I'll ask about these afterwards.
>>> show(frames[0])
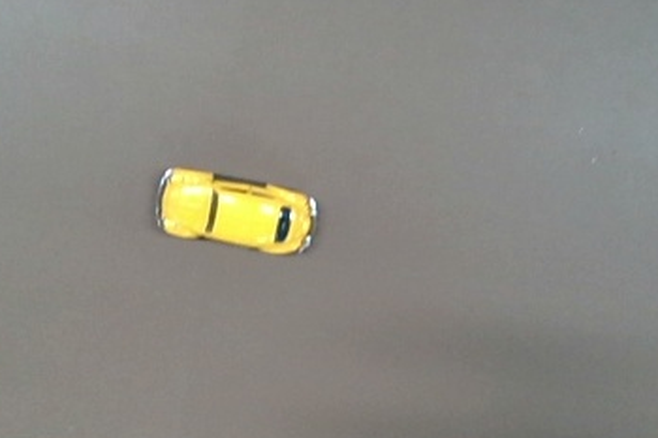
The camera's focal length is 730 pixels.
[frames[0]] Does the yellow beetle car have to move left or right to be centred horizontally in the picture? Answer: right
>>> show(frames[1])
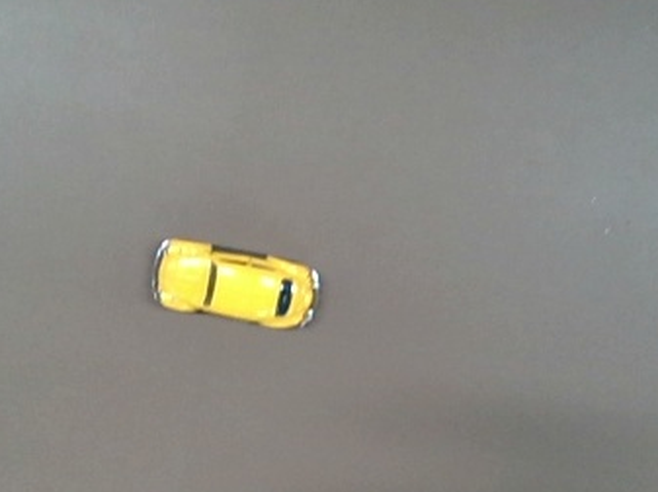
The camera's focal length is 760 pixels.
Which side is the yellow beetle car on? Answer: left
